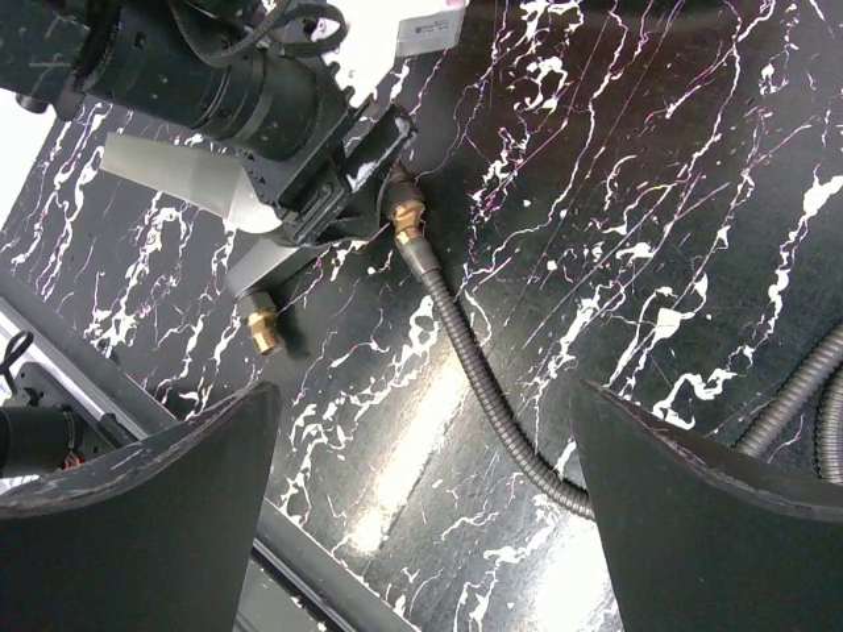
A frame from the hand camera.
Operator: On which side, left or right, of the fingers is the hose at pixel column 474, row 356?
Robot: Right
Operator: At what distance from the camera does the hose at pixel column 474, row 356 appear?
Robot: 13.9 inches
